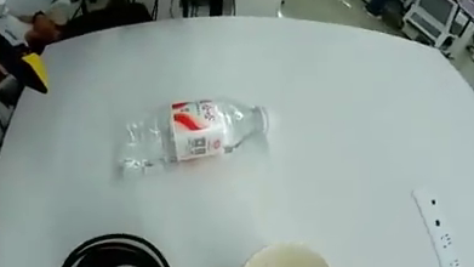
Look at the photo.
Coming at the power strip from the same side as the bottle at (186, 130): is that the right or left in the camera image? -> left
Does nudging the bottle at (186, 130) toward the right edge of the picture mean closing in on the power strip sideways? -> yes
